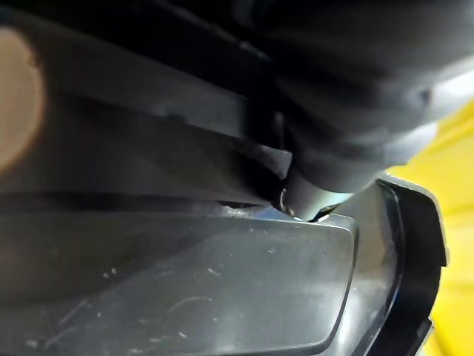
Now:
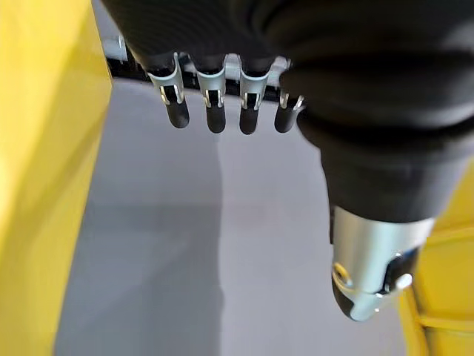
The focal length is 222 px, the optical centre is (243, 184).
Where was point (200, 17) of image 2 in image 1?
moved
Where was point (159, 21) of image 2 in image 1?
moved
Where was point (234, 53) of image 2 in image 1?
moved
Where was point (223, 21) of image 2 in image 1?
moved
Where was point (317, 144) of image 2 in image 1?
on the gripper
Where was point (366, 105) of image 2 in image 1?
on the gripper
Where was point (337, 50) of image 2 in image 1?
on the gripper
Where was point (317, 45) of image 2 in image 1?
on the gripper
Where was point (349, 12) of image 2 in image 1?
on the gripper
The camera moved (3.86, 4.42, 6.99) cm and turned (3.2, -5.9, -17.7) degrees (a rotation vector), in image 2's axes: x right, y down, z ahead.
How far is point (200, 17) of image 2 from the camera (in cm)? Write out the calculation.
Same point in image 1: it moved, so can't triangulate
Depth ≈ 6.4 cm
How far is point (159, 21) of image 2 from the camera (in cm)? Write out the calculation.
Same point in image 1: it moved, so can't triangulate
Depth ≈ 6.6 cm
